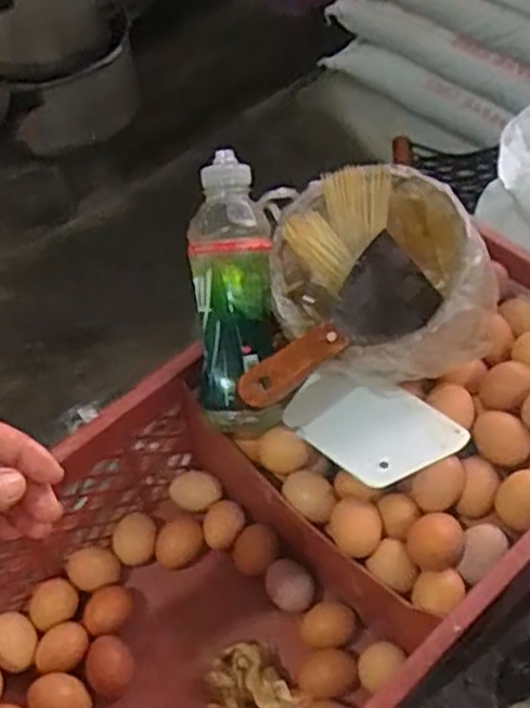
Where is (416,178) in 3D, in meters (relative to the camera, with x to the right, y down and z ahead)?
(0.124, -0.144, 0.662)

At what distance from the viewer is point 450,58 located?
5.431 ft

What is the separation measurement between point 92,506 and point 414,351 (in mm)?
322

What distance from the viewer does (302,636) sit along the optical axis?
68.2 centimetres

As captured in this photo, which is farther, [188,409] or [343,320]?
[188,409]

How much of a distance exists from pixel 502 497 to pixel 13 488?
417 mm

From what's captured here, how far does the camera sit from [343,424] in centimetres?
67.6

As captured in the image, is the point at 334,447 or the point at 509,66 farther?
the point at 509,66

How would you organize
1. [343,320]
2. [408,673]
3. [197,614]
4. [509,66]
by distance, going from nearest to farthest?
[408,673] < [343,320] < [197,614] < [509,66]

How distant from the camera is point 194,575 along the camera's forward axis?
746 millimetres

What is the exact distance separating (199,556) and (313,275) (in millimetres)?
290

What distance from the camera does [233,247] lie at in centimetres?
65.4

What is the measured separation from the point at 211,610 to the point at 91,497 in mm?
152

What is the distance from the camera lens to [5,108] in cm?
167.9

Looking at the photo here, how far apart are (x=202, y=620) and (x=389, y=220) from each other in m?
0.396

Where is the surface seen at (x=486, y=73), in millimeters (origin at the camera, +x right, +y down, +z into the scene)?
(442, -559, 1629)

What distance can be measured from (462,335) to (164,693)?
40.0 centimetres

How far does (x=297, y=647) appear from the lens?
683 millimetres

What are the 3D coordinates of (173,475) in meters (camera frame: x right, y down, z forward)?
(-0.092, 0.122, 0.792)

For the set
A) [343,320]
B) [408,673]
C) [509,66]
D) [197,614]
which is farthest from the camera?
[509,66]

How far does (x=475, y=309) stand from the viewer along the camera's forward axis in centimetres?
63.5

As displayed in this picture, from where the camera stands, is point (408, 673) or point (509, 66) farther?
point (509, 66)

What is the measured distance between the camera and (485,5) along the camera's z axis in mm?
1549
